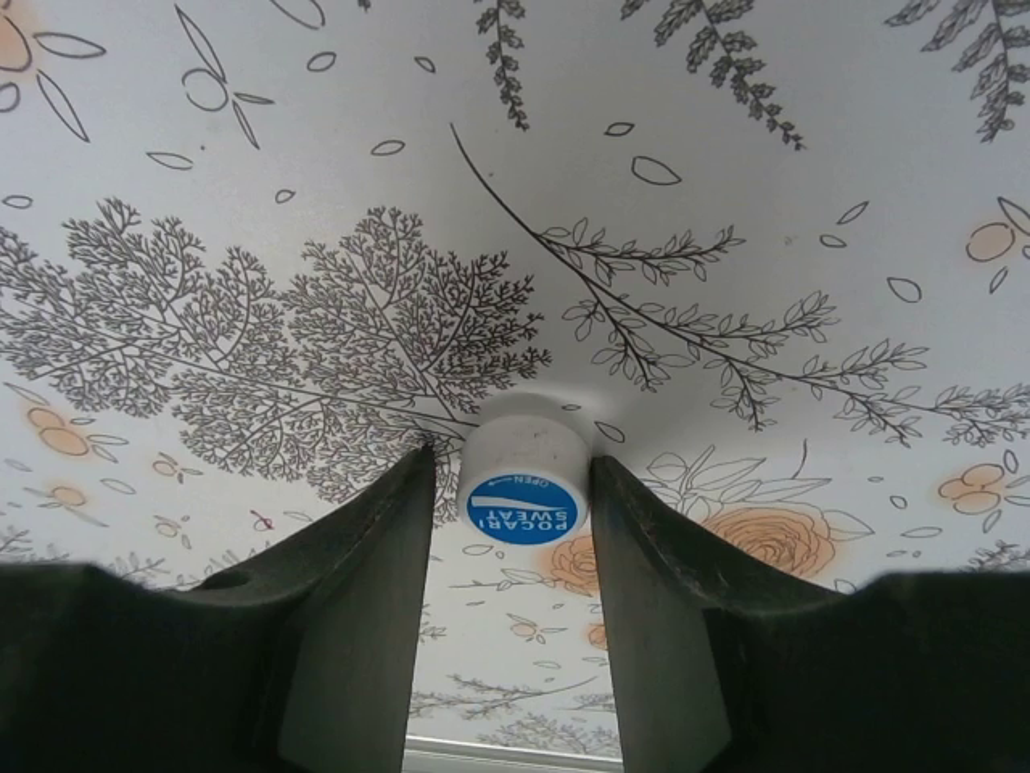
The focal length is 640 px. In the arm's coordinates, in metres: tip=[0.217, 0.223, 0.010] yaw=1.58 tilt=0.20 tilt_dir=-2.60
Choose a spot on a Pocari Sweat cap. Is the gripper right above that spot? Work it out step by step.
Pocari Sweat cap: at (522, 483)
Spot straight below the gripper: (510, 465)
Gap right in the image: about 0.004 m
Gap up in the image: about 0.009 m (as if seen from straight overhead; perspective puts the point's pixel below the landing spot)
Image right, in the arm's axes = (cos(yaw), sin(yaw)) = (cos(1.58), sin(1.58)) = (-0.009, 1.000)
Image up, in the arm's axes = (-sin(yaw), cos(yaw)) = (-1.000, -0.009)
Move = gap right * image right + gap up * image up = 0.004 * (-0.009, 1.000) + 0.009 * (-1.000, -0.009) = (-0.009, 0.004) m
Target = tip + move = (0.217, 0.223) + (-0.009, 0.004) = (0.208, 0.227) m
Distance to move = sqrt((-0.009)^2 + 0.004^2) = 0.010 m
Lined up (within 0.02 m)? 0.010 < 0.02, so yes
